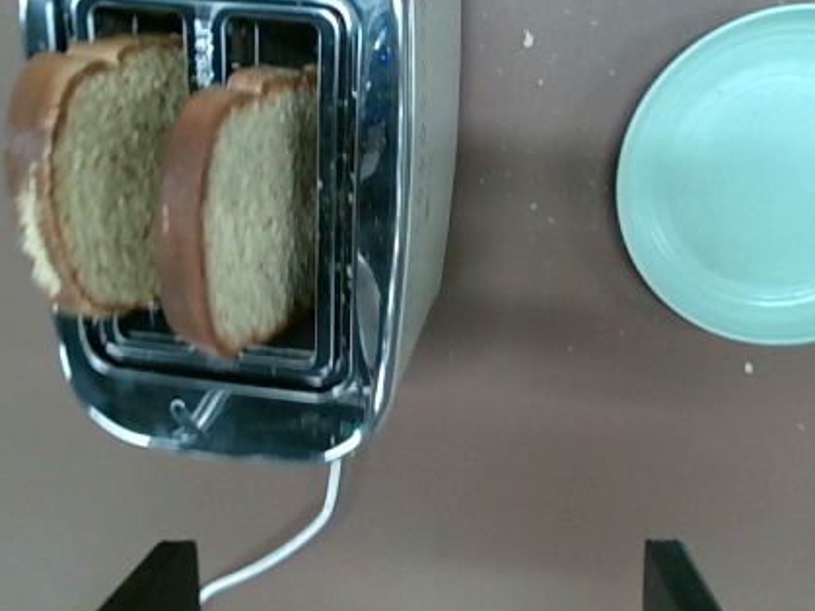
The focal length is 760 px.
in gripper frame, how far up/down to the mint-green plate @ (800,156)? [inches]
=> 4.1 up
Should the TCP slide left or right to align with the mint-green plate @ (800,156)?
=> right
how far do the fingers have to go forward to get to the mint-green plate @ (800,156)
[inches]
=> 11.4
